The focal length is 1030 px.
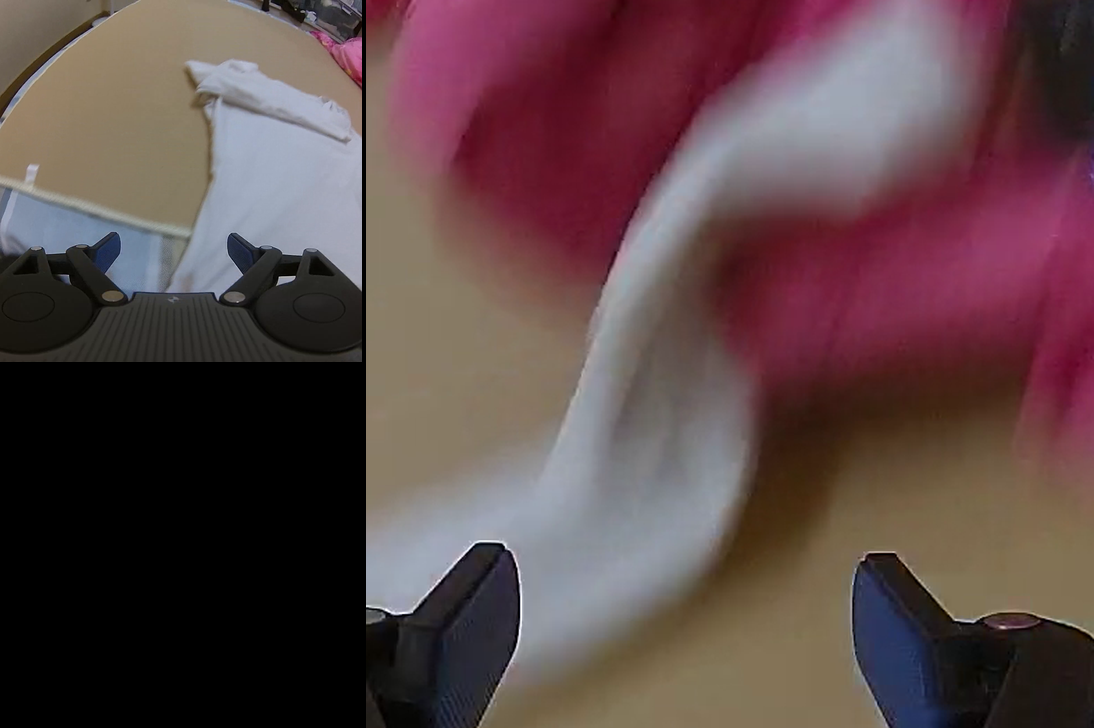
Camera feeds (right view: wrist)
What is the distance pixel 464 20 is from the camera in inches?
13.82

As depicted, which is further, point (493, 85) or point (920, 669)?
point (493, 85)

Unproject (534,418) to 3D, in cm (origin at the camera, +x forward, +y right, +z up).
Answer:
(45.0, -8.5, -2.4)

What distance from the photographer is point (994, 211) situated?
323 mm

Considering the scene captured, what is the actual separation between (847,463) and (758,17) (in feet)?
0.56

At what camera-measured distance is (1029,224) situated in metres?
0.32

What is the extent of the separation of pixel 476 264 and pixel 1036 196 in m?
0.35

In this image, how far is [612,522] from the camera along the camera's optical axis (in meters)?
0.36

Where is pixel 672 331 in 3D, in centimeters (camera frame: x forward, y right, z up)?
(35.4, -2.0, 1.1)

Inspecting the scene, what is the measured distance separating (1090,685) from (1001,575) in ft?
0.74

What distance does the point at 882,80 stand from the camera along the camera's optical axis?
0.33 meters

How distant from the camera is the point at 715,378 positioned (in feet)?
1.19

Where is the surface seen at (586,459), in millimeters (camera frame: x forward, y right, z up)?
(366, -51, -34)

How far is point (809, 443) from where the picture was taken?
373 mm

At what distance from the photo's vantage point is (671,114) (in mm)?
383

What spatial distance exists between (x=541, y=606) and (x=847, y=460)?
117 millimetres

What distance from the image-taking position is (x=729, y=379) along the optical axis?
36.2 cm

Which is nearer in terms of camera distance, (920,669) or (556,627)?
(920,669)

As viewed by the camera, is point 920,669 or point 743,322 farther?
point 743,322

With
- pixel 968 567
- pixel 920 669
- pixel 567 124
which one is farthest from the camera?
pixel 567 124

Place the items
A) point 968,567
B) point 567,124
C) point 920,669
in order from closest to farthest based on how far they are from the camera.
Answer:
point 920,669
point 968,567
point 567,124

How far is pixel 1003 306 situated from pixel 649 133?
14.8 centimetres

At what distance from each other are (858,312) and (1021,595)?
0.10m
